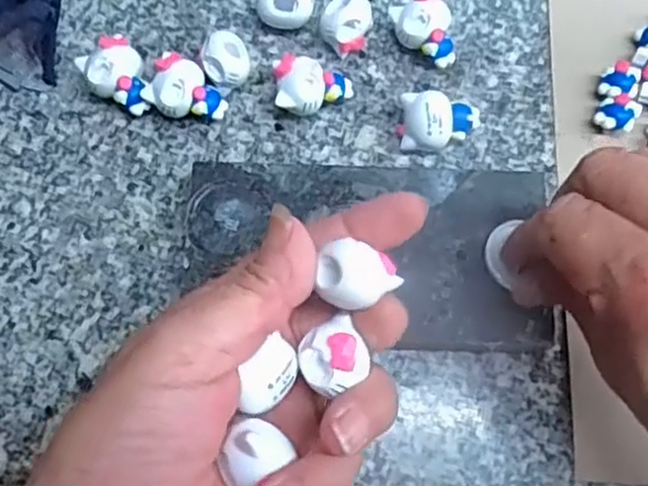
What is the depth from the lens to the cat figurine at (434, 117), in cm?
30.2
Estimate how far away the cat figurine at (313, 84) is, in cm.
30.6
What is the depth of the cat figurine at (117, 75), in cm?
30.4
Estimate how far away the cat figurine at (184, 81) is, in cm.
30.3
